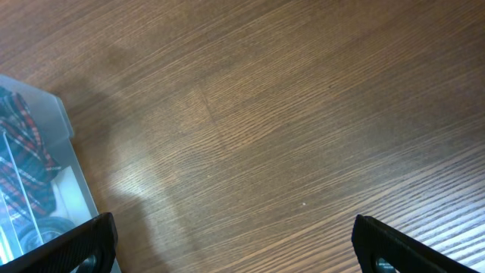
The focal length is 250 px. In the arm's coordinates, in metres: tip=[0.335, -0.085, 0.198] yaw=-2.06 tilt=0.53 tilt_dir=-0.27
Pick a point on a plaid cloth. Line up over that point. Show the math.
Plaid cloth: at (38, 167)
Going straight down, the gripper lands at: (261, 179)
Gap right in the image: about -0.249 m
Gap up in the image: about 0.012 m
Image right, in the arm's axes = (cos(yaw), sin(yaw)) = (cos(-2.06), sin(-2.06)) = (-0.470, -0.883)
Image up, in the arm's axes = (-sin(yaw), cos(yaw)) = (0.883, -0.470)
Move = gap right * image right + gap up * image up = -0.249 * (-0.470, -0.883) + 0.012 * (0.883, -0.470) = (0.128, 0.214) m
Target = tip + move = (0.335, -0.085) + (0.128, 0.214) = (0.463, 0.129) m
Distance to move = sqrt(0.128^2 + 0.214^2) = 0.249 m
Lined up to begin with (within 0.02 m)? 0.249 >= 0.02, so no
